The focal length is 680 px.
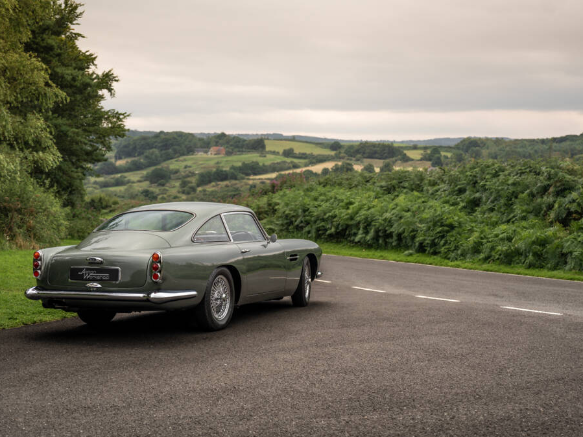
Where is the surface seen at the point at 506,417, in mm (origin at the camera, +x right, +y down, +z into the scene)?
(1614, 1490, 5073)

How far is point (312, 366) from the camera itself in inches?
264

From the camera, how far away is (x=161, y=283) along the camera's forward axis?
25.4ft

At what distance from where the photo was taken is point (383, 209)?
28093mm

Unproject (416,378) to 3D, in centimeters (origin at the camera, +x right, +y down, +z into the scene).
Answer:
(115, 147, 622)

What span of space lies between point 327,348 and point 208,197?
52268mm

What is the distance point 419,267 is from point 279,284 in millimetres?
11608

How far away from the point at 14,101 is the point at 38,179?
11191 millimetres

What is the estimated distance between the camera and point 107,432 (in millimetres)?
4659

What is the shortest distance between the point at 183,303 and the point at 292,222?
26524mm

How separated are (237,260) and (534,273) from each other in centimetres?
1267

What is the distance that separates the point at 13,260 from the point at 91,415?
1448 centimetres

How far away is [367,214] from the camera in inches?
1124

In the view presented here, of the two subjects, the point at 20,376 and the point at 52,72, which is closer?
the point at 20,376

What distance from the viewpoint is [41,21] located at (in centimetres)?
2901

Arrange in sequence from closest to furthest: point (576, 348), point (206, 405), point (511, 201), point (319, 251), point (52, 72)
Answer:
point (206, 405), point (576, 348), point (319, 251), point (511, 201), point (52, 72)

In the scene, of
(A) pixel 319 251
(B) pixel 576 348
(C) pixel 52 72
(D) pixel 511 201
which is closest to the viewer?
(B) pixel 576 348

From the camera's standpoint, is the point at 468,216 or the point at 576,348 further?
the point at 468,216

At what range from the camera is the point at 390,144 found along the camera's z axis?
208ft

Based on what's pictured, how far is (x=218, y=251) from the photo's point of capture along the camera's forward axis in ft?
28.6

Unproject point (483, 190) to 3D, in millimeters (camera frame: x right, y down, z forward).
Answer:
(7541, -1108, 26576)

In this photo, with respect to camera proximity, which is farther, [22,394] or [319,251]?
[319,251]

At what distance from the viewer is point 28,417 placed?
194 inches
